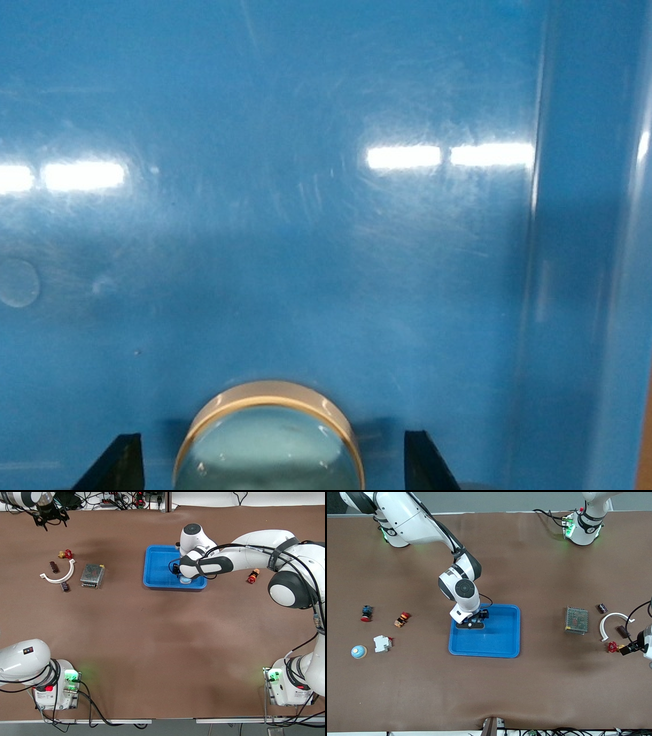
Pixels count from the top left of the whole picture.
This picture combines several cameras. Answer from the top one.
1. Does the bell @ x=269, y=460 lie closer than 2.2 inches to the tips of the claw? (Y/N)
Y
